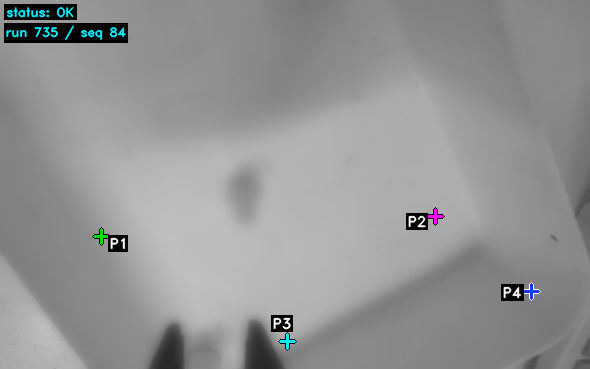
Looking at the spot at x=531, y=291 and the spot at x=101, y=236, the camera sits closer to the spot at x=101, y=236.
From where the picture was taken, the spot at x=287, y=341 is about 8 inches away.
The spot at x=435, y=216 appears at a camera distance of 7 inches.
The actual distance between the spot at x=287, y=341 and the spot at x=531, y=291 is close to 4 inches.
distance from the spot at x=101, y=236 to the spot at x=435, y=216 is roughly 6 inches
